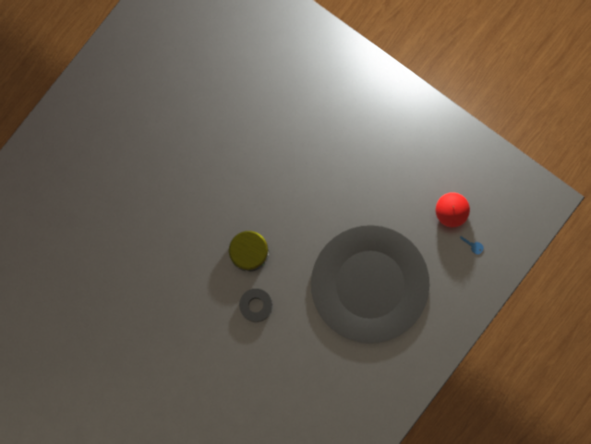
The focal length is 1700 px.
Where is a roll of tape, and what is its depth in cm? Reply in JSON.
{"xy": [249, 298], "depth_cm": 364.3}
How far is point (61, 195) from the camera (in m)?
3.72
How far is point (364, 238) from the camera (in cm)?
365.9
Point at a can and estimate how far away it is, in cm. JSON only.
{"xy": [248, 251], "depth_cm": 364.4}
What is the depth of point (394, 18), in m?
4.57
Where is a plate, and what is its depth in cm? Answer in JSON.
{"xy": [369, 284], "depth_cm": 364.9}
